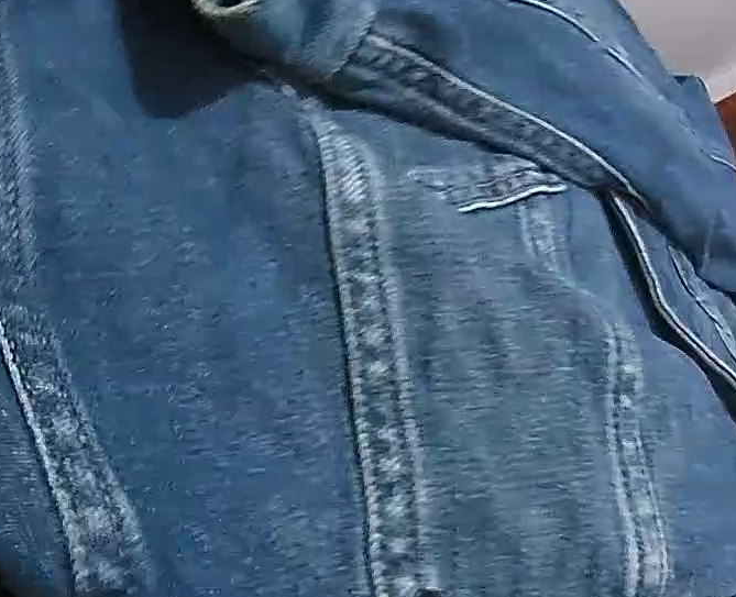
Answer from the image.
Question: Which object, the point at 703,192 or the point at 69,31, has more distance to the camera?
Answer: the point at 703,192

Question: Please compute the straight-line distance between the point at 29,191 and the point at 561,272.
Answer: 13.5 centimeters

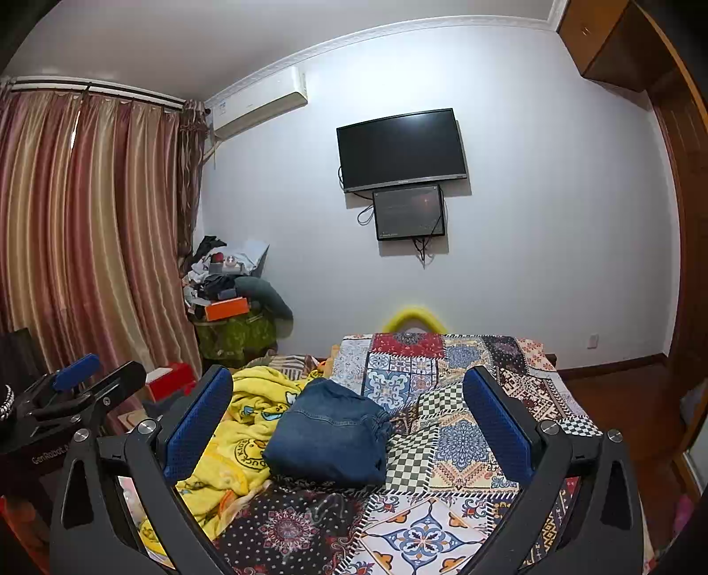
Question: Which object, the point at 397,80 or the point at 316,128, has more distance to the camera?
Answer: the point at 316,128

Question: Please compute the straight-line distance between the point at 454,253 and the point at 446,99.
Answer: 96.6 centimeters

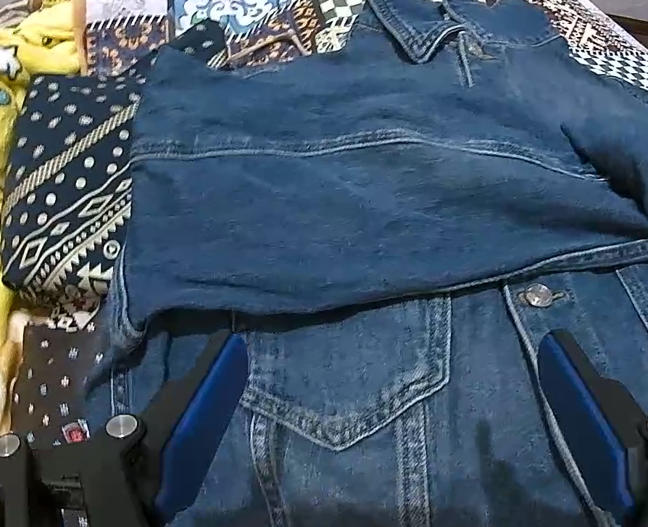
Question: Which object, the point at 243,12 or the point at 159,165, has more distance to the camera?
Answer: the point at 243,12

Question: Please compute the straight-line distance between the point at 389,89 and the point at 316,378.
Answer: 20.1 centimeters

